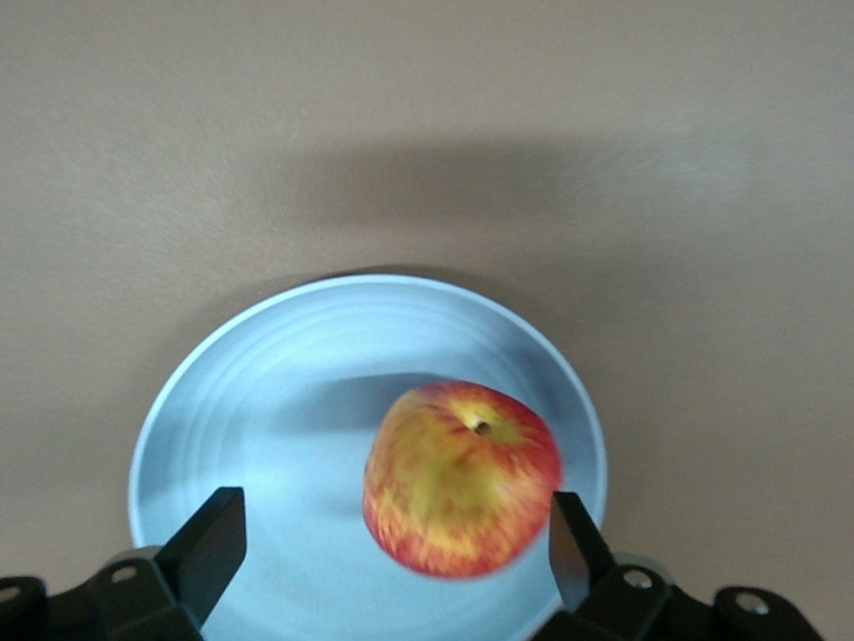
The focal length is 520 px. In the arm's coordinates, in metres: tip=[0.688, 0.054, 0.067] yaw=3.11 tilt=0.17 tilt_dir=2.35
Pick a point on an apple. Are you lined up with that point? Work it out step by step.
Apple: pixel (461, 476)
Spot straight below the gripper: (398, 521)
Offset right in the image: about 0.020 m
Offset up in the image: about 0.015 m
Image right, in the arm's axes = (cos(yaw), sin(yaw)) = (cos(3.11), sin(3.11)) = (-1.000, 0.032)
Image up, in the arm's axes = (-sin(yaw), cos(yaw)) = (-0.032, -1.000)
Move = offset right * image right + offset up * image up = 0.020 * (-1.000, 0.032) + 0.015 * (-0.032, -1.000) = (-0.020, -0.014) m
Goal = tip + move = (0.688, 0.054) + (-0.020, -0.014) = (0.668, 0.040) m
Distance to move = sqrt((-0.020)^2 + (-0.014)^2) = 0.024 m
Lined up (within 0.02 m)? 0.024 >= 0.02, so no
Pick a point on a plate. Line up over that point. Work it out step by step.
Plate: pixel (240, 402)
Spot straight below the gripper: (398, 521)
Offset right in the image: about -0.061 m
Offset up in the image: about 0.021 m
Image right, in the arm's axes = (cos(yaw), sin(yaw)) = (cos(3.11), sin(3.11)) = (-1.000, 0.032)
Image up, in the arm's axes = (-sin(yaw), cos(yaw)) = (-0.032, -1.000)
Move = offset right * image right + offset up * image up = -0.061 * (-1.000, 0.032) + 0.021 * (-0.032, -1.000) = (0.060, -0.023) m
Goal = tip + move = (0.688, 0.054) + (0.060, -0.023) = (0.748, 0.031) m
Distance to move = sqrt(0.060^2 + (-0.023)^2) = 0.064 m
Lined up before the move (within 0.02 m)? 0.064 >= 0.02, so no
